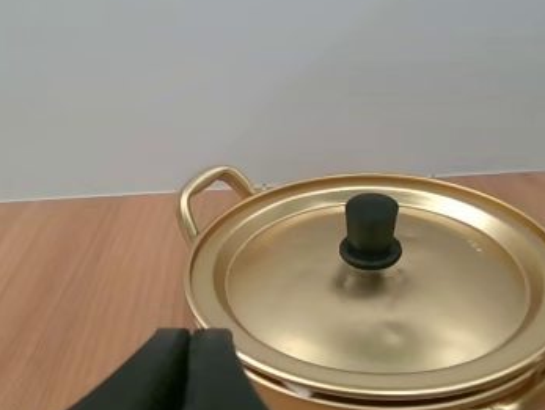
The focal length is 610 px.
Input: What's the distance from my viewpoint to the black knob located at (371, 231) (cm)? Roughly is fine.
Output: The image puts the black knob located at (371, 231) at a depth of 26 centimetres.
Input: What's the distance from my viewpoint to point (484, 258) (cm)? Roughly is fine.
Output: The image puts point (484, 258) at a depth of 28 centimetres.
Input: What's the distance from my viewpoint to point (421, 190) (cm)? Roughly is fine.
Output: The image puts point (421, 190) at a depth of 33 centimetres.
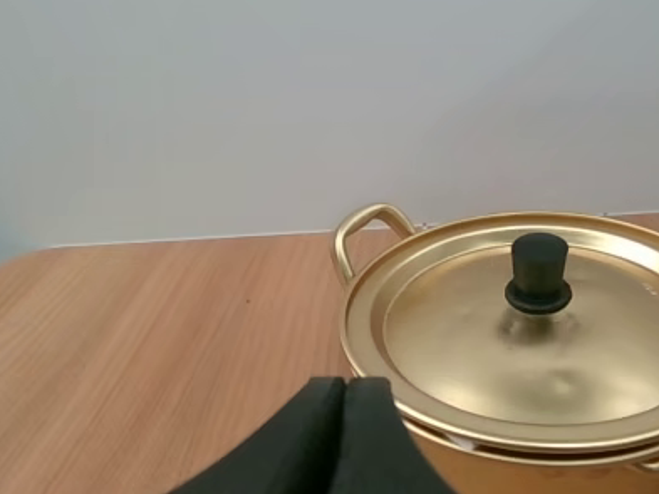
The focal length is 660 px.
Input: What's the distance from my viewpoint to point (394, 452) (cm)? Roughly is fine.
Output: The image puts point (394, 452) at a depth of 9 centimetres.
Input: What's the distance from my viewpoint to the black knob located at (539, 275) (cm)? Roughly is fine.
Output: The image puts the black knob located at (539, 275) at a depth of 25 centimetres.
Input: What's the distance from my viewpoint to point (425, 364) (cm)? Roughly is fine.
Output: The image puts point (425, 364) at a depth of 25 centimetres.
